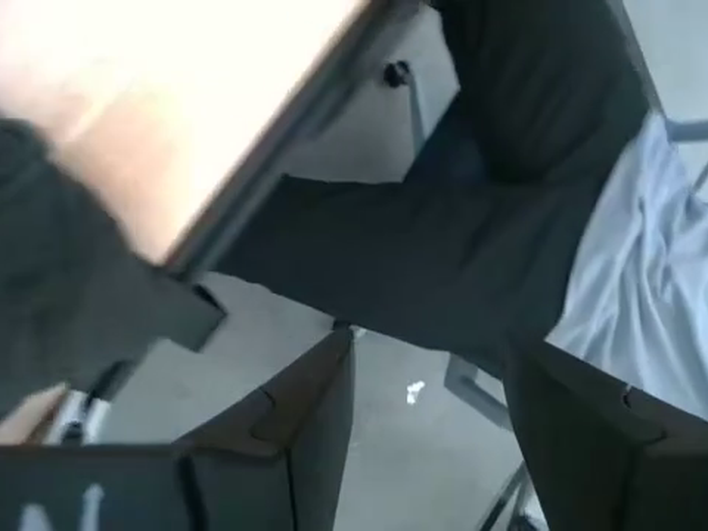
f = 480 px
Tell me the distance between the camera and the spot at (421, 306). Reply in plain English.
The distance between the lens and the spot at (421, 306) is 60.4 centimetres.
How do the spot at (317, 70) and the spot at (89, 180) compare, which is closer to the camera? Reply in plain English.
Of the spot at (317, 70) and the spot at (89, 180), nearest the camera position is the spot at (89, 180).
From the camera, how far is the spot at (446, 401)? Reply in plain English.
Seen from the camera, the spot at (446, 401) lies at a depth of 157.1 centimetres.
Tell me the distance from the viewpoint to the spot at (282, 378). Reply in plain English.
The camera is separated from the spot at (282, 378) by 8.1 centimetres.
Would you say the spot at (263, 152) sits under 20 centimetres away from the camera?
No
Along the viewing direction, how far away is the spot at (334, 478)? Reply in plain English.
The spot at (334, 478) sits 8.5 centimetres from the camera.
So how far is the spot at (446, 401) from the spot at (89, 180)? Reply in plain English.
The spot at (89, 180) lies at a distance from the spot at (446, 401) of about 149.6 centimetres.
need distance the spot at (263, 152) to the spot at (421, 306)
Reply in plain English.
A straight line from the spot at (263, 152) to the spot at (421, 306) would be 38.4 centimetres long.
